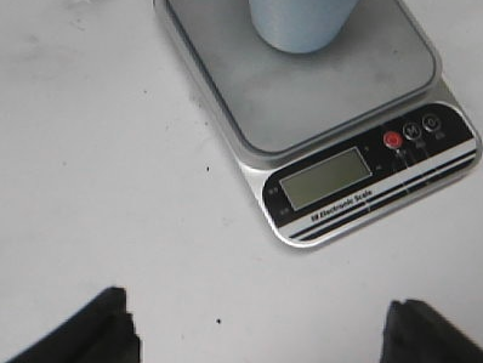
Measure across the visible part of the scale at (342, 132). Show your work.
Physical size ~ 14.3 cm
Edge pixels: (219, 124), (414, 20)
Size in pixels = sqrt((414 - 219)**2 + (124 - 20)**2) = 221 px
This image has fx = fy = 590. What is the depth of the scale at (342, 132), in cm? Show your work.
Depth = focal length * physical size / size in pixels = 590 * 14.3 / 221 = 38.2 cm
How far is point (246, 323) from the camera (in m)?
0.345
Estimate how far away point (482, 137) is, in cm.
39.9
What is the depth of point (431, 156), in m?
0.369
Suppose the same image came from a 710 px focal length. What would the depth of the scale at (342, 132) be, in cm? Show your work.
Depth = focal length * physical size / size in pixels = 710 * 14.3 / 221 = 45.9 cm
